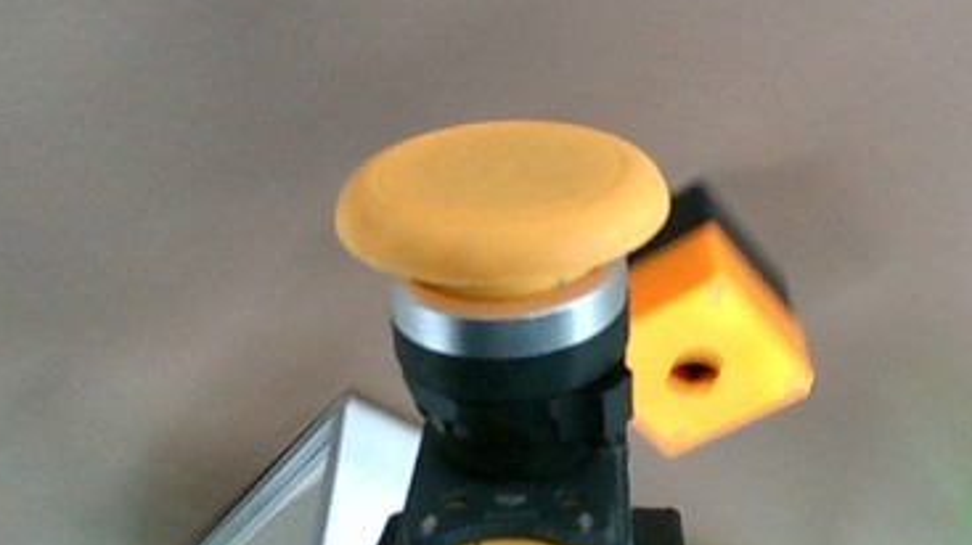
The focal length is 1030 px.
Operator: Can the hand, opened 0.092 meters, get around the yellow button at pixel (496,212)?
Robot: Yes
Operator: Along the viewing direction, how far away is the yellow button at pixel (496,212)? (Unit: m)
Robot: 0.118 meters
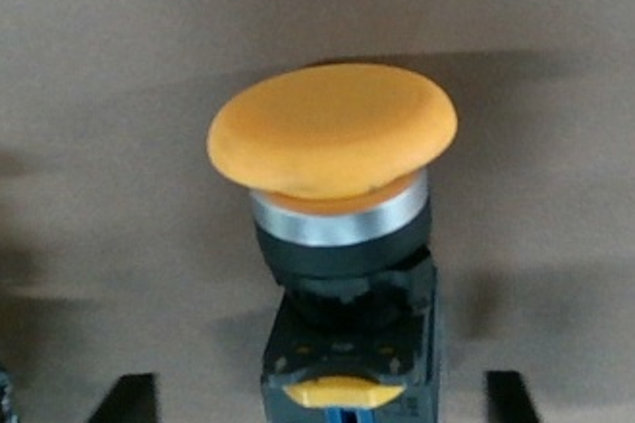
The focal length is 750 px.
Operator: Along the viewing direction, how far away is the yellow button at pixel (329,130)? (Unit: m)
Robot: 0.113 meters
